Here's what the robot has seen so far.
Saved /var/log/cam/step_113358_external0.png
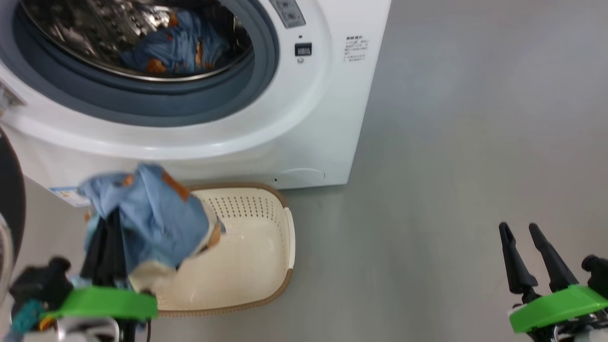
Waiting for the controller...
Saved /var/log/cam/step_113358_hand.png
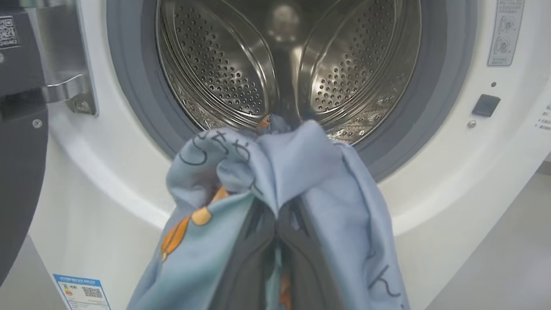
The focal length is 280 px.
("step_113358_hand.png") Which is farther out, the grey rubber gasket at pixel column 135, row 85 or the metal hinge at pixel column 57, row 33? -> The grey rubber gasket
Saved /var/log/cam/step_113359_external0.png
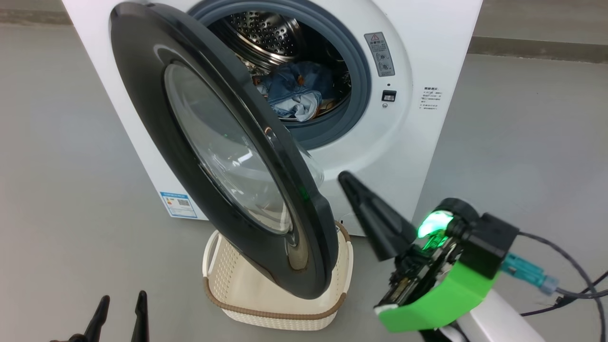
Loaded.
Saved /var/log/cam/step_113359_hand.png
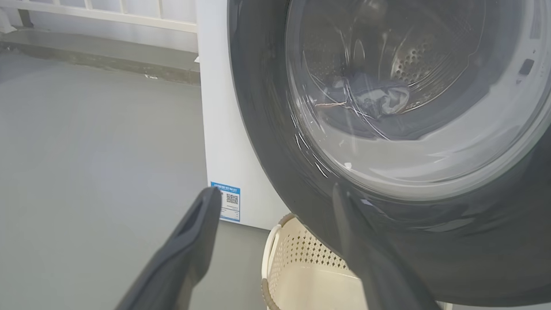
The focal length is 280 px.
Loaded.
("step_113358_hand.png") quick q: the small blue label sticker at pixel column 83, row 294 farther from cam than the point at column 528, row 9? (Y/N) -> Y
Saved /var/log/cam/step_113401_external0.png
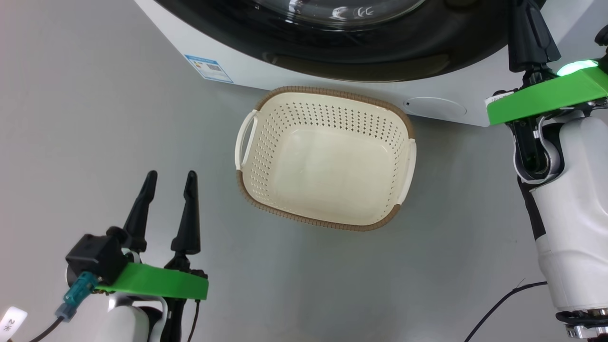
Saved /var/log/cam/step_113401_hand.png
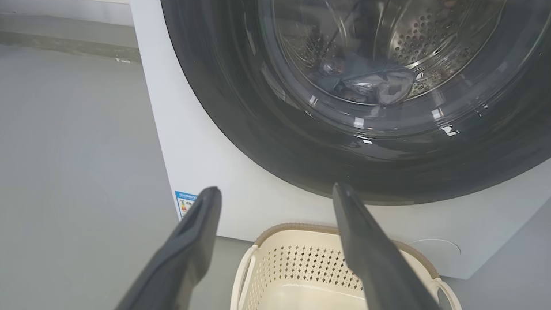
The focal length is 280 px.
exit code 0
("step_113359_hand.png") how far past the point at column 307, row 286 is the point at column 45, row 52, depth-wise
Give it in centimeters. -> 69.0 cm
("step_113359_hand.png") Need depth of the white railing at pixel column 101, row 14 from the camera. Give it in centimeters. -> 119.2 cm
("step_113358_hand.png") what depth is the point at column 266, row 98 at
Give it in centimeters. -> 53.9 cm
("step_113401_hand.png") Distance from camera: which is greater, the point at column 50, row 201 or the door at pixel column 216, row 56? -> The point at column 50, row 201
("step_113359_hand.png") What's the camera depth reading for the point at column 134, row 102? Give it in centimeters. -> 107.8 cm
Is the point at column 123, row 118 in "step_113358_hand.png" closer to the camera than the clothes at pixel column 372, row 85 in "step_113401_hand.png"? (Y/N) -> Y
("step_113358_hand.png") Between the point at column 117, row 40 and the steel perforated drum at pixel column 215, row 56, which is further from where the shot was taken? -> The steel perforated drum at pixel column 215, row 56
